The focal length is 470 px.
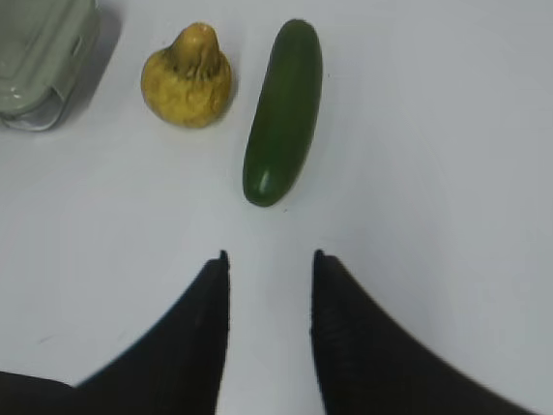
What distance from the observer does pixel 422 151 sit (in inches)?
15.43

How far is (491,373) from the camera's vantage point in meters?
0.327

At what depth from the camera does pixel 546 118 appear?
406 mm

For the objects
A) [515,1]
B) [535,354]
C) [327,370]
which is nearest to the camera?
[327,370]

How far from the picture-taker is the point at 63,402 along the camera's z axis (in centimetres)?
6.5

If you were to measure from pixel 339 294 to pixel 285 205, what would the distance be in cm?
27.7

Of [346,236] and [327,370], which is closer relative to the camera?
[327,370]

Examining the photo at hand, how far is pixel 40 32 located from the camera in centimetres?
36.2

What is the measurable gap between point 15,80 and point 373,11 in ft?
1.043

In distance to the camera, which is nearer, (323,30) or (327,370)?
(327,370)

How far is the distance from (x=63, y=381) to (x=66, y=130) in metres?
0.197

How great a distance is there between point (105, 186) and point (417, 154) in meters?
0.253

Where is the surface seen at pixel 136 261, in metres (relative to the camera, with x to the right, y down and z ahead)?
(-0.103, 0.040, 0.353)

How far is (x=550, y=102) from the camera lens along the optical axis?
412mm

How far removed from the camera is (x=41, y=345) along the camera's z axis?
1.083ft

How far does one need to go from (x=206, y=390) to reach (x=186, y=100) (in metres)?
0.294

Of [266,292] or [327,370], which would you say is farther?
[266,292]

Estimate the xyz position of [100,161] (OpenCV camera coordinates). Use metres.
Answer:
(-0.143, -0.038, 0.385)

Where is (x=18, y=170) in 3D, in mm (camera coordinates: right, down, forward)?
(-206, -30, 381)

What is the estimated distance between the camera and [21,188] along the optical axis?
0.375 m

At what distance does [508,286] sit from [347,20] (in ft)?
0.895

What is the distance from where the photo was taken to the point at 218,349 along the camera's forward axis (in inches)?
3.94

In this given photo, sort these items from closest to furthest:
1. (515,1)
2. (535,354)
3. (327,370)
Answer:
1. (327,370)
2. (535,354)
3. (515,1)
